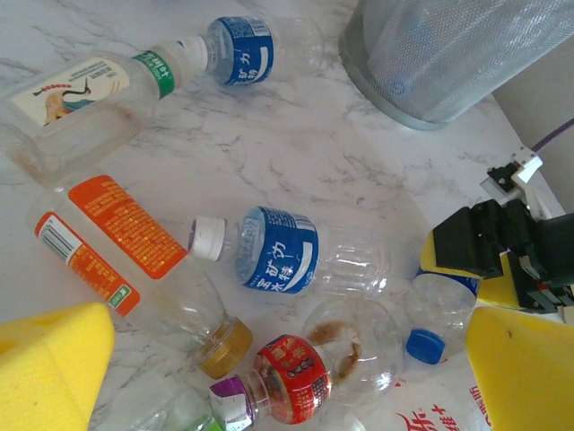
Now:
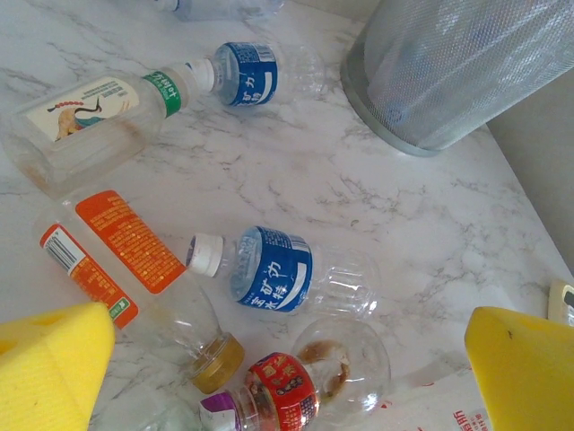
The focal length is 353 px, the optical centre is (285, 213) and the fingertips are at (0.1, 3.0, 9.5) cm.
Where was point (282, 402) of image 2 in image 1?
[293, 385]
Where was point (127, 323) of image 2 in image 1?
[129, 311]
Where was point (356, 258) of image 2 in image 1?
[363, 235]
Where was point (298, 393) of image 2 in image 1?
[309, 375]
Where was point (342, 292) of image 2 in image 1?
[350, 270]
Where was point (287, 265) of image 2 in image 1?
[292, 245]
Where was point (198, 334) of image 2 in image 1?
[204, 319]
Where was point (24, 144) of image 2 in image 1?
[12, 131]
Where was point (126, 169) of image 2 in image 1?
[120, 154]
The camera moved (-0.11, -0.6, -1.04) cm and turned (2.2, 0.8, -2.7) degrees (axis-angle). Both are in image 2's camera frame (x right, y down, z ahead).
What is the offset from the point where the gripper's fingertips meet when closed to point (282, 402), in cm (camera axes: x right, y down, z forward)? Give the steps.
In image 1: (293, 385)
Lens distortion: small
With the camera's turn undone = (293, 385) rotated by (-2.2, -0.8, 2.7) degrees = (280, 402)
Disparity in x = 280 - 282 = -2 px, too small to triangulate
Depth by eye ~ 22.8 cm
Right of the camera = (x - centre x) * depth / focal length = (282 - 285) * 22.8 / 353 = -0.2 cm
Down from the camera = (y - centre y) * depth / focal length = (402 - 213) * 22.8 / 353 = 12.2 cm
From the fingertips = (right, down, depth) - fingertips = (-0.2, 12.2, 22.8) - (0.1, 3.0, 9.5) = (-0.3, 9.2, 13.3) cm
Between the fingers? no
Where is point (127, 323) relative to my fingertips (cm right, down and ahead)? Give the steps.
In image 1: (129, 311)
Lens distortion: small, but there's too little parallax to triangulate reliably
Depth by eye ~ 21.9 cm
Right of the camera = (x - centre x) * depth / focal length = (127 - 285) * 21.9 / 353 = -9.8 cm
Down from the camera = (y - centre y) * depth / focal length = (323 - 213) * 21.9 / 353 = 6.8 cm
From the fingertips = (right, down, depth) - fingertips = (-9.8, 6.8, 21.9) - (0.1, 3.0, 9.5) = (-9.9, 3.8, 12.4) cm
Between the fingers? no
